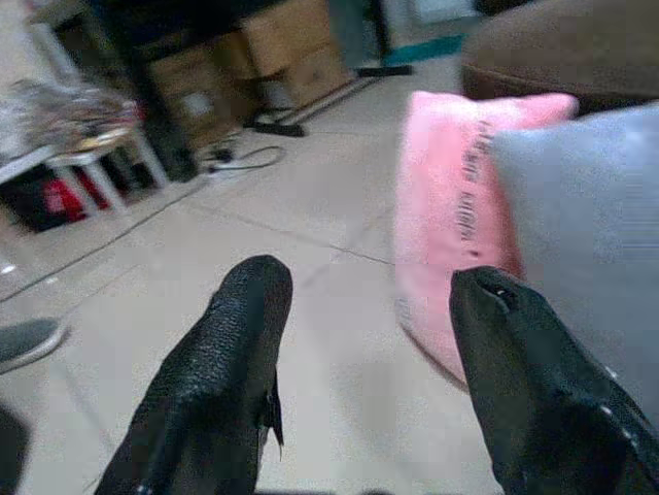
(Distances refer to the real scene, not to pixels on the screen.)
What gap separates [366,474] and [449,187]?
15.03 inches

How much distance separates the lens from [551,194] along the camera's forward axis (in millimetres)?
367

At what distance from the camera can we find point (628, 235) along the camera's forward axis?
31.7 cm

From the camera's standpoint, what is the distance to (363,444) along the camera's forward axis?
57.9 centimetres

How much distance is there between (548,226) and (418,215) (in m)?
0.201

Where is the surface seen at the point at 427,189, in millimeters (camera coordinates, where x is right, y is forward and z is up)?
(115, 529, 71)

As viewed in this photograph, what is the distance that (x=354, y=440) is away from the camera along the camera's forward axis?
0.588 metres

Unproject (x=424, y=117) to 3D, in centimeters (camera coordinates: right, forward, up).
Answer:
(11.6, 55.1, 16.9)

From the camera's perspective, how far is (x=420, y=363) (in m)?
0.661

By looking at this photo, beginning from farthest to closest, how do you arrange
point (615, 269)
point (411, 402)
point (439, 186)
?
1. point (411, 402)
2. point (439, 186)
3. point (615, 269)

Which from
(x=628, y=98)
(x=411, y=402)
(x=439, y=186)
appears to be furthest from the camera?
(x=411, y=402)

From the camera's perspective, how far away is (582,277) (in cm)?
35.1

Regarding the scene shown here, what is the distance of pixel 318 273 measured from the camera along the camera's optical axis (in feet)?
2.980

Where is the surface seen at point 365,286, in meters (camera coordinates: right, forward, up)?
(0.058, 0.837, -0.079)

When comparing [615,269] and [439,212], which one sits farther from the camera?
[439,212]

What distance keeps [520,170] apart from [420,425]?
0.372 metres

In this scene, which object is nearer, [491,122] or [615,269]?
[615,269]

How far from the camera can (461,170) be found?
0.478m

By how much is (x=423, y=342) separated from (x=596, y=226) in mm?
352

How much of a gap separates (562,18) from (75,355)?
1072 millimetres

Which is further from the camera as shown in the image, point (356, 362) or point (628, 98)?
point (356, 362)

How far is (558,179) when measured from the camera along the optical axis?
0.362 m
